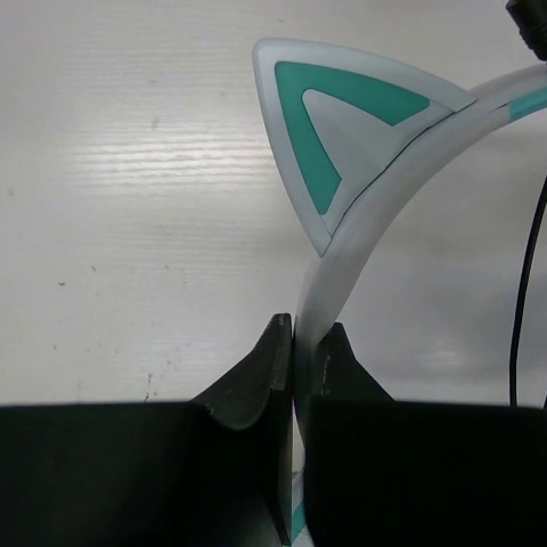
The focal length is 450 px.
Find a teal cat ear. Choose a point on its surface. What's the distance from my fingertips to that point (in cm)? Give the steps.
Where the fingertips would meet: pixel (309, 327), depth ≈ 14.9 cm
Teal cat ear: pixel (344, 108), depth ≈ 10.5 cm
Forward = object depth - fingertip depth = 10.5 - 14.9 = -4.4 cm
Right of the fingertips ≈ 1.0 cm
Down from the fingertips ≈ -5.6 cm
Distance = sqrt(forward^2 + right^2 + down^2) = sqrt((-4.4)^2 + 1.0^2 + (-5.6)^2) = 7.2 cm
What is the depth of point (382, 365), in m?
0.346
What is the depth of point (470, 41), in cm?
29.5
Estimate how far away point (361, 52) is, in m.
0.101
